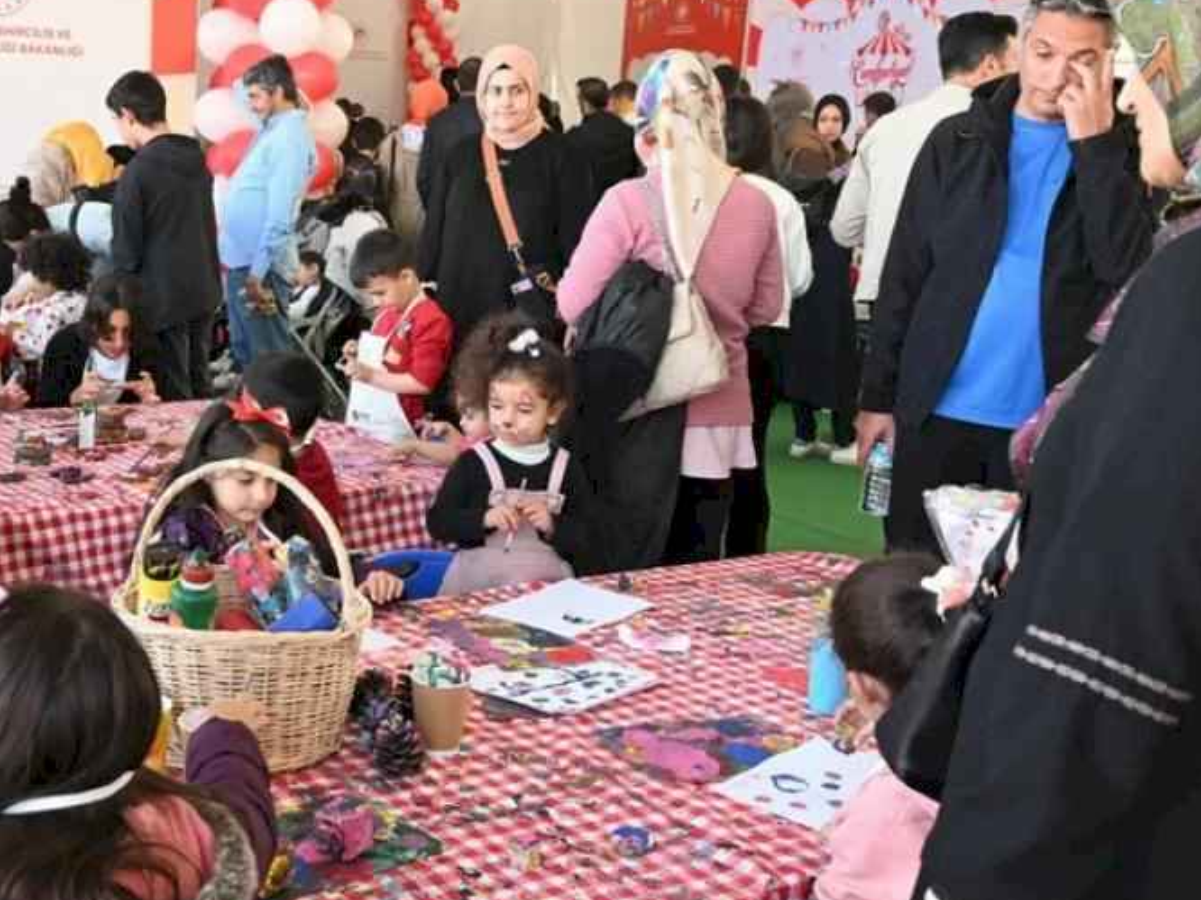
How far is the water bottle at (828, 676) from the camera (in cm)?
211.1
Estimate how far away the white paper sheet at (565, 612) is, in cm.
251.4
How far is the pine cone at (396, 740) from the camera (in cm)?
187.7
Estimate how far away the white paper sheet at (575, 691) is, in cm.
217.6
